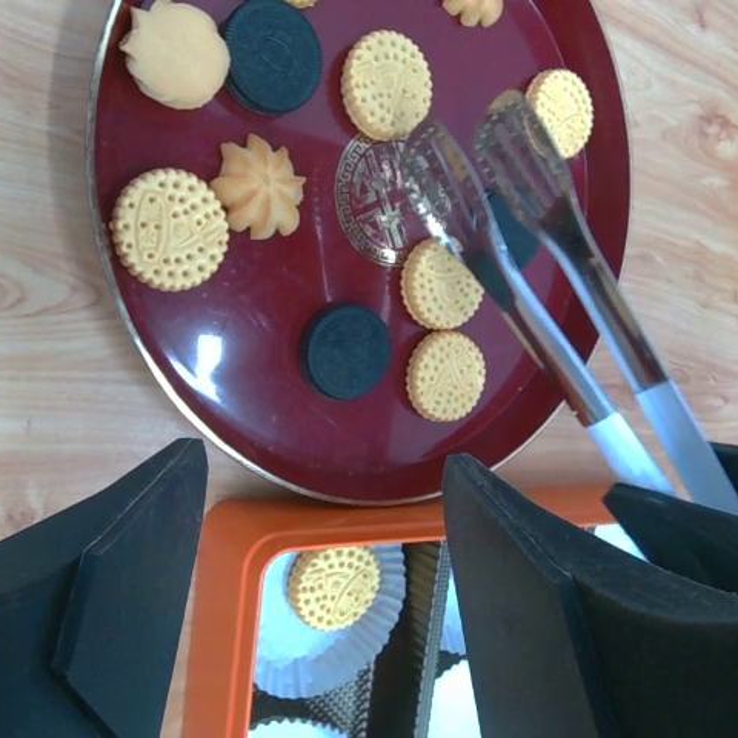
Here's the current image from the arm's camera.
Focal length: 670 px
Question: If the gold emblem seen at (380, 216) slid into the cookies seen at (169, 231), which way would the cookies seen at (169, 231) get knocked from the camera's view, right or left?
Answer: left

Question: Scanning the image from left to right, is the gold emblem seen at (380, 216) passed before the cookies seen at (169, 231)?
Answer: no

